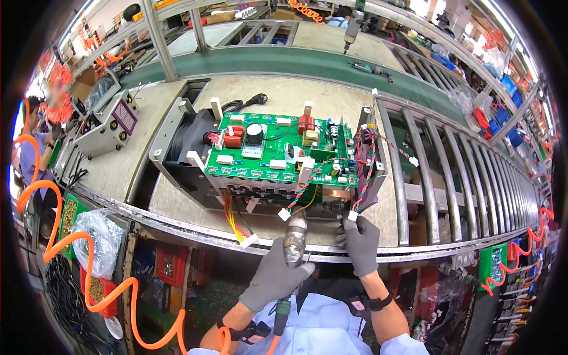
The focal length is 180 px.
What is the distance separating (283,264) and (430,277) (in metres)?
0.911

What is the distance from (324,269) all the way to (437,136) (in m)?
0.797

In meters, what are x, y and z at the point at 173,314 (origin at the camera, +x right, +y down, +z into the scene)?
(-0.560, 0.645, 0.564)

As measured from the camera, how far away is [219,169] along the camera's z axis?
10.20 inches

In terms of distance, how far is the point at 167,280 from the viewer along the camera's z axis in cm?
59.2

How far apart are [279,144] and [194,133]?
145 mm

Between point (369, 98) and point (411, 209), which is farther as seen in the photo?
point (411, 209)

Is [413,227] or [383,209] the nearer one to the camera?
[383,209]

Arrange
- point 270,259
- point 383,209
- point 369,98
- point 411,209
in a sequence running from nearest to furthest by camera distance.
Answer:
point 270,259 < point 383,209 < point 369,98 < point 411,209

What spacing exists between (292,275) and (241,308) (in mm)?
108

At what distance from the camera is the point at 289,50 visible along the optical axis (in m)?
0.735

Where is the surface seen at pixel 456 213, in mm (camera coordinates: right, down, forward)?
(643, 123, 467)

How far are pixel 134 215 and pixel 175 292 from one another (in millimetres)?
486

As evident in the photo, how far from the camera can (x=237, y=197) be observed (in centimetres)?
38.2

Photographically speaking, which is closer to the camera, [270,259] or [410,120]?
[270,259]

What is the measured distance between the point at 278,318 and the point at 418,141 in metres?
0.746

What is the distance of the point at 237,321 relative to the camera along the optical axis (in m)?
0.243

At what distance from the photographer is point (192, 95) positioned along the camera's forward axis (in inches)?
31.64

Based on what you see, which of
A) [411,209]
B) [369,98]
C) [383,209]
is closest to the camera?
[383,209]

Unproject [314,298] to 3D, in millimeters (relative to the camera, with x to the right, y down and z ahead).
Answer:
(78, 351, 461)

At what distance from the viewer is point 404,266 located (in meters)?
0.872

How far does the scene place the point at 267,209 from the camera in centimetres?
40.1

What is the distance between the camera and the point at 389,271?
1.062 metres
